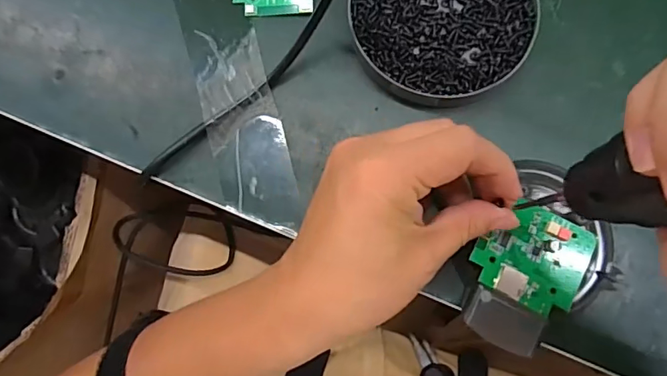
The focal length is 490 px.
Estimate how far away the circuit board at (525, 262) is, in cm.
27.4
